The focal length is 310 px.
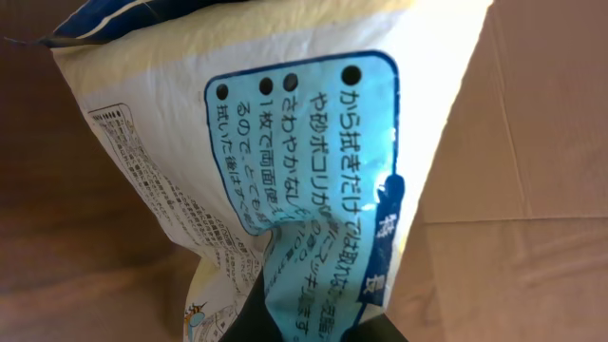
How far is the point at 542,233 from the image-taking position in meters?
0.493

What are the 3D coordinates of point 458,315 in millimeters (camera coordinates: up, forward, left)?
(-275, 576, -296)

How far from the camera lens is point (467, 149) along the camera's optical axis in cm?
51.5

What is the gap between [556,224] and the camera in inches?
19.04

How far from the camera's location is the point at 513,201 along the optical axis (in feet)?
1.647

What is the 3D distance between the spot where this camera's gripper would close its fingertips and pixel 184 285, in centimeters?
16.6

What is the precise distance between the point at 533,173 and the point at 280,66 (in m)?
0.558

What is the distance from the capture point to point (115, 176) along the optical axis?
0.677 ft

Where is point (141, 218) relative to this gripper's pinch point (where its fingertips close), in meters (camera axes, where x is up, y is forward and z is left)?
(0.001, 0.119, 0.111)

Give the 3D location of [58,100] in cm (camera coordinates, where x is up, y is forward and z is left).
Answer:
(4.3, 18.9, 15.1)

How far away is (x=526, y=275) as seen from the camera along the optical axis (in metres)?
0.513

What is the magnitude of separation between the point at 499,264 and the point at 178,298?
0.536m

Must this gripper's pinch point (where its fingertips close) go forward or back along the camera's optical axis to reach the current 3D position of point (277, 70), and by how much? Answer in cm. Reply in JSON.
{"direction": "back", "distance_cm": 3.3}

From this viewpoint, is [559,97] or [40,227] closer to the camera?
[40,227]

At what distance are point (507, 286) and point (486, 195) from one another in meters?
0.164

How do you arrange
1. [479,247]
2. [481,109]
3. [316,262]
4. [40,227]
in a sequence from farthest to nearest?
[479,247] → [481,109] → [40,227] → [316,262]

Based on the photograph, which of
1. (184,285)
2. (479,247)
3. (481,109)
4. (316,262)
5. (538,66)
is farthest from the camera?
(479,247)

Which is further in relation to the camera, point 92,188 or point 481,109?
point 481,109

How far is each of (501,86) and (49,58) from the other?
53.8 cm

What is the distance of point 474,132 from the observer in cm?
50.1

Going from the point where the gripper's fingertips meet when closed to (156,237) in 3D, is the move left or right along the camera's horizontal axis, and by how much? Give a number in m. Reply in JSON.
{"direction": "left", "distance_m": 0.103}

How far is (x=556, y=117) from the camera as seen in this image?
0.447 meters

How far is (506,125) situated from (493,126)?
0.058 feet

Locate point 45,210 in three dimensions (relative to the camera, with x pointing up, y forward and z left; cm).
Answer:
(-2.3, 17.5, 14.7)

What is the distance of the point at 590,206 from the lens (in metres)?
0.460

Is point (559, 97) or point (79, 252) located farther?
point (559, 97)

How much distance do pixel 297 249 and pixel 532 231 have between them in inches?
22.75
